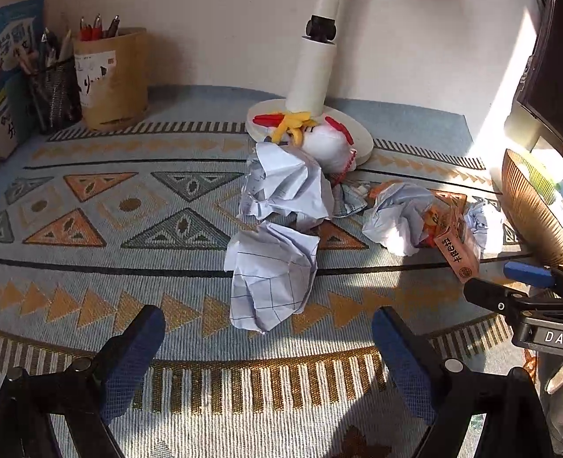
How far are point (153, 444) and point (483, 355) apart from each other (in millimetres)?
230

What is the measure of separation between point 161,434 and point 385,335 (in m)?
0.12

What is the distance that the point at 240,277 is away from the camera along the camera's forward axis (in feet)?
0.45

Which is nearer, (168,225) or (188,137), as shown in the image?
(168,225)

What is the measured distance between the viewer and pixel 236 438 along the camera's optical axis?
102mm

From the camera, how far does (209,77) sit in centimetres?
33.3

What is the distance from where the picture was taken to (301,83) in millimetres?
290

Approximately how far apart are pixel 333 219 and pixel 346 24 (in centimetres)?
29.2

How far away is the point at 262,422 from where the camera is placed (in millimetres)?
111

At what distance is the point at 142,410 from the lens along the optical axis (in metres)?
0.10

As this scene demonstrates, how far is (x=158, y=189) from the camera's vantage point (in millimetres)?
208

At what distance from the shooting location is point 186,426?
10.1cm

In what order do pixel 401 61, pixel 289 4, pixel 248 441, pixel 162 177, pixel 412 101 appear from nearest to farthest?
pixel 248 441 < pixel 162 177 < pixel 289 4 < pixel 401 61 < pixel 412 101

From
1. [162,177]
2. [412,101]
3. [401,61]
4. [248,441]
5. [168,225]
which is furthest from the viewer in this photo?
[412,101]

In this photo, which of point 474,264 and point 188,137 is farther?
point 188,137

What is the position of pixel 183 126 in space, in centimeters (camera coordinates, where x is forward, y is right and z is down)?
(28.6, -11.4, -12.0)

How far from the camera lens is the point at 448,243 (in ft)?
0.62

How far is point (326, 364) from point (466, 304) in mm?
138

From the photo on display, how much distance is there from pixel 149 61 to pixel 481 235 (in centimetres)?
45.7

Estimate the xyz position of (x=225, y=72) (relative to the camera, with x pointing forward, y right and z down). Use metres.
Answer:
(0.331, -0.076, -0.222)

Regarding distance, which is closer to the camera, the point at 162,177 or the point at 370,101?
the point at 162,177

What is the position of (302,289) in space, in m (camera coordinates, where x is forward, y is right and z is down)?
(0.150, 0.012, 0.034)

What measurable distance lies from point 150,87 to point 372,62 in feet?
1.09
